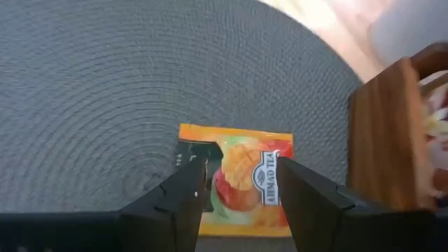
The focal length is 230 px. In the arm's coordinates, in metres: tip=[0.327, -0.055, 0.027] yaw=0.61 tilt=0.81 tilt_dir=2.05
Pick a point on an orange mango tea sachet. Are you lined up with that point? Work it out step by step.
Orange mango tea sachet: pixel (238, 176)
Going straight down, the gripper lands at: (232, 180)
Error right in the image ≈ 0.004 m
Error up in the image ≈ 0.004 m
Image right, in the arm's axes = (cos(yaw), sin(yaw)) = (cos(0.61), sin(0.61)) = (0.820, 0.573)
Image up, in the arm's axes = (-sin(yaw), cos(yaw)) = (-0.573, 0.820)
Move = error right × image right + error up × image up = 0.004 × (0.820, 0.573) + 0.004 × (-0.573, 0.820) = (0.001, 0.006) m
Goal = tip + move = (0.327, -0.055) + (0.001, 0.006) = (0.328, -0.049) m
Length of the move = √(0.001² + 0.006²) = 0.006 m
Lined up (within 0.02 m)? 0.006 < 0.02, so yes
